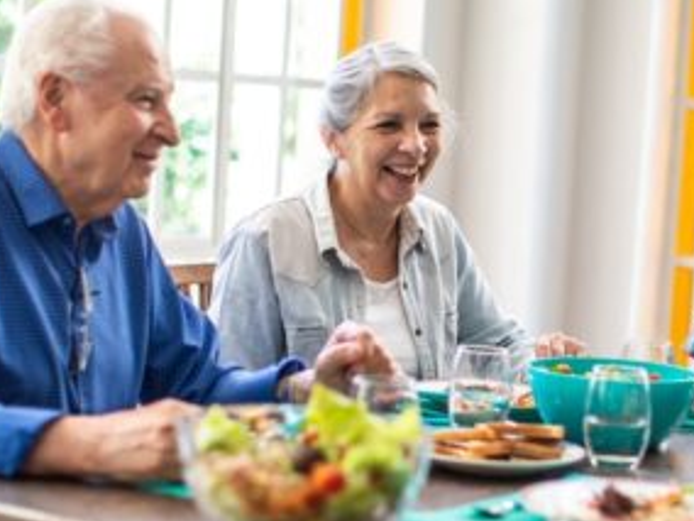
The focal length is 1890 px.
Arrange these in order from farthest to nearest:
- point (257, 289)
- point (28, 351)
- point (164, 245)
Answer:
point (164, 245) > point (257, 289) > point (28, 351)

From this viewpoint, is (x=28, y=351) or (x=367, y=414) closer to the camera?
(x=367, y=414)

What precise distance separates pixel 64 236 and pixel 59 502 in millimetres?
639

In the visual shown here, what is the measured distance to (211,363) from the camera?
9.12ft

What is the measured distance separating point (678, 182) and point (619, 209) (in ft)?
0.58

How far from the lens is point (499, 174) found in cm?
459

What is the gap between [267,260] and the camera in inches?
122

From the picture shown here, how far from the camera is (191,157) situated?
4.13m

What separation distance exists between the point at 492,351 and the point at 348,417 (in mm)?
670

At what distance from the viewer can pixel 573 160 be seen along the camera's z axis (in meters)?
4.68

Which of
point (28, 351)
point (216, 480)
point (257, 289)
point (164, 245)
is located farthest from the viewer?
point (164, 245)

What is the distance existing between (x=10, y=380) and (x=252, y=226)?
31.2 inches

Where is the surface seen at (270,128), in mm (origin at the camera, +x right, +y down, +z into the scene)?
(-175, -300, 4317)

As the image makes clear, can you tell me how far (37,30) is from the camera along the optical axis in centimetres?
253

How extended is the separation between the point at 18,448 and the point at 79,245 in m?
0.55

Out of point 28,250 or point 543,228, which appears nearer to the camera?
point 28,250

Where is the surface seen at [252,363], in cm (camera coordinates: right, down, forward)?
(-15, 17, 305)

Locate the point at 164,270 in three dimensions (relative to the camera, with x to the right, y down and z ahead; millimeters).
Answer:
(-266, 15, 2774)

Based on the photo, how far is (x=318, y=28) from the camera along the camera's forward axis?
4446 mm

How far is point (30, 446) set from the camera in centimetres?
205

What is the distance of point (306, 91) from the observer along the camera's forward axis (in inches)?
173

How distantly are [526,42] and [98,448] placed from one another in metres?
2.67
